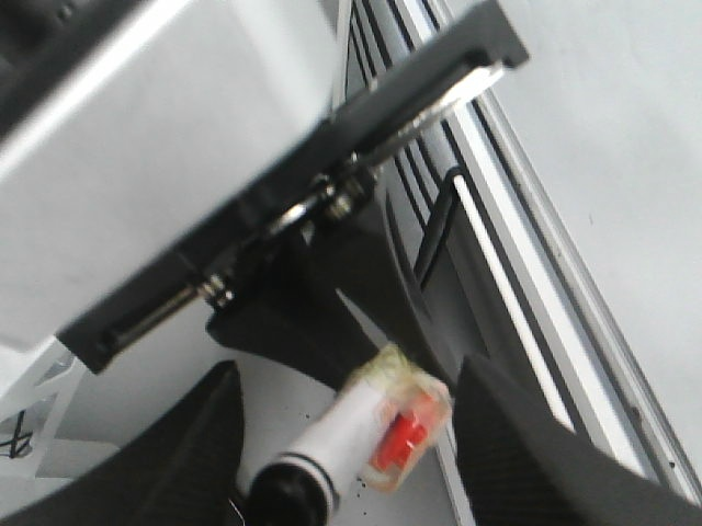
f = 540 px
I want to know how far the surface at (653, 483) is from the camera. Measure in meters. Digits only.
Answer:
0.069
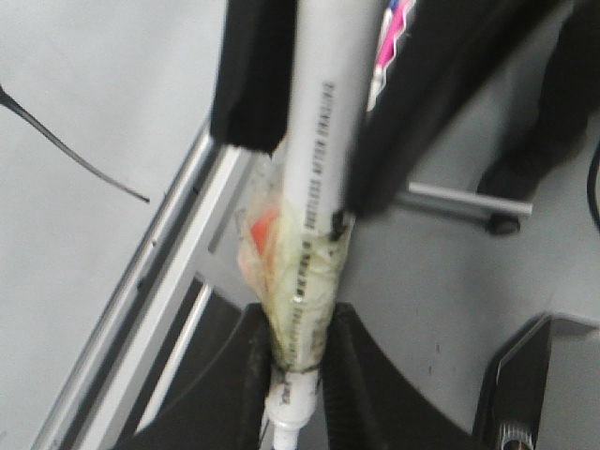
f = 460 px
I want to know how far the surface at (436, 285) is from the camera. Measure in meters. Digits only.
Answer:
1.057
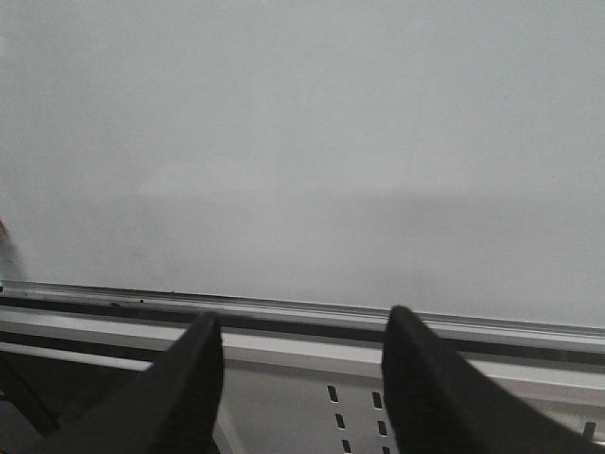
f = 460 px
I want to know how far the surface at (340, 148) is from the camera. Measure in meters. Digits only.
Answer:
0.261
